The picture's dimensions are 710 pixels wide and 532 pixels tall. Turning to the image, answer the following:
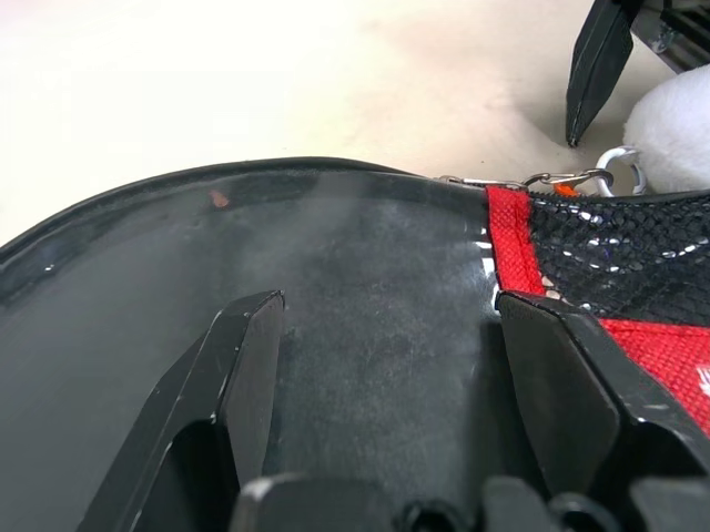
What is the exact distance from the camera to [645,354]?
0.097 metres

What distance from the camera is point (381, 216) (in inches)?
5.07

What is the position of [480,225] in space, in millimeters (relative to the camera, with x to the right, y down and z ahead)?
(35, -12, 123)

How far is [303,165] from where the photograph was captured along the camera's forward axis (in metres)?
0.136

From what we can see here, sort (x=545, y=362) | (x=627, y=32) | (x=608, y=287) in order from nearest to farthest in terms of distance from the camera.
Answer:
(x=545, y=362) < (x=608, y=287) < (x=627, y=32)

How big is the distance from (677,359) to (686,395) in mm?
12

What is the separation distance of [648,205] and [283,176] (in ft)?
0.337

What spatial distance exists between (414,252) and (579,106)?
0.360ft

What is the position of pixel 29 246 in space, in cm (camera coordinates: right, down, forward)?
(-8.7, -0.6, 11.6)

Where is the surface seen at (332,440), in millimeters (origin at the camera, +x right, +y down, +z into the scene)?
(-5, 37, 93)

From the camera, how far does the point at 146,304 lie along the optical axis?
4.52 inches

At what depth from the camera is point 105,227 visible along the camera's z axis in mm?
124

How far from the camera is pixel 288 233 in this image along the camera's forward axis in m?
0.128

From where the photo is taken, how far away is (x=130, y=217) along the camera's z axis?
0.126m

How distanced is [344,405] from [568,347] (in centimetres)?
4.9

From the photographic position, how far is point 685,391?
85mm

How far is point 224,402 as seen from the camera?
0.062 meters

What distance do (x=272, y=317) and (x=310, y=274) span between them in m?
0.024

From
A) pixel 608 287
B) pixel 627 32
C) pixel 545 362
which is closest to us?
pixel 545 362

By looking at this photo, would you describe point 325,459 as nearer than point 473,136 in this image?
Yes

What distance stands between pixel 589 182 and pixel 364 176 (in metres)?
0.089

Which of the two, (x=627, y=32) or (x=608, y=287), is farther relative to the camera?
(x=627, y=32)
